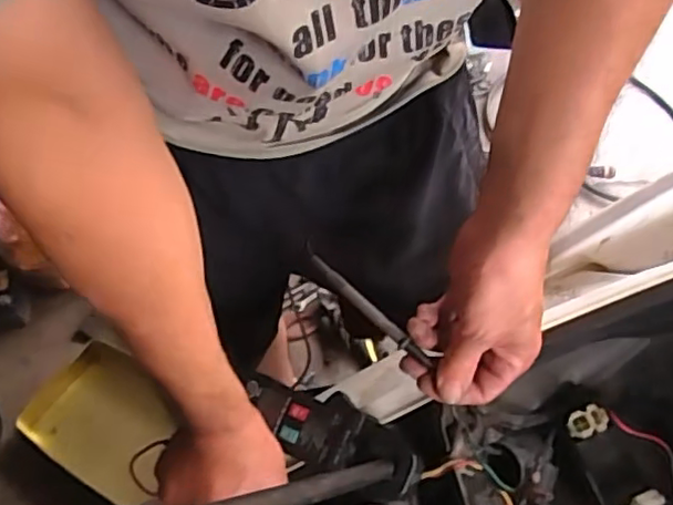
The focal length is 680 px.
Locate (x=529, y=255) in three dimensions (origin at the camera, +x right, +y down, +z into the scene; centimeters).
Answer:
(12.0, 0.2, 42.5)

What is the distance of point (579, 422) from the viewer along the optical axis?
22.36 inches

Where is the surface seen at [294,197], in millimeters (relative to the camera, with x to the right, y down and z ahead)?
(-32, -43, 531)

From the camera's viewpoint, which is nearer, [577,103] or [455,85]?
[577,103]

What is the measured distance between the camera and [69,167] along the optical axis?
12.95 inches

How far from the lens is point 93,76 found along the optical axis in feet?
1.05

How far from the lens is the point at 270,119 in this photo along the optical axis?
0.40 m

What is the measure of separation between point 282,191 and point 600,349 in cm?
31.4

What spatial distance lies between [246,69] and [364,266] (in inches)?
11.38

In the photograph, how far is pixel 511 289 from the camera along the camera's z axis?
42.8cm

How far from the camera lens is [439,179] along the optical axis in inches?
23.04

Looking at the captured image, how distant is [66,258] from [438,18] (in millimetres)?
229

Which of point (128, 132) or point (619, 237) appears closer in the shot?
point (128, 132)

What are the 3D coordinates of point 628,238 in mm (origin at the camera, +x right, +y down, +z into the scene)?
(224, -11, 524)

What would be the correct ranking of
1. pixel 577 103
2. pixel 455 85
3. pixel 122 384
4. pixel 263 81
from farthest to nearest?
pixel 122 384 → pixel 455 85 → pixel 577 103 → pixel 263 81

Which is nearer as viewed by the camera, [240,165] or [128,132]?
[128,132]

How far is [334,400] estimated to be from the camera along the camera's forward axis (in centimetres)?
51.4

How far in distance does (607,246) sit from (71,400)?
42.33 inches

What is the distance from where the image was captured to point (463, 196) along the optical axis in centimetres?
60.6

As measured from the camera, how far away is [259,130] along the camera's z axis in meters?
0.41

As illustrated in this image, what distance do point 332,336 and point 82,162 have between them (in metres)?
1.06

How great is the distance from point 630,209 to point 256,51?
32.6cm

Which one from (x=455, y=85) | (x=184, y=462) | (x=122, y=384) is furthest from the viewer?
(x=122, y=384)
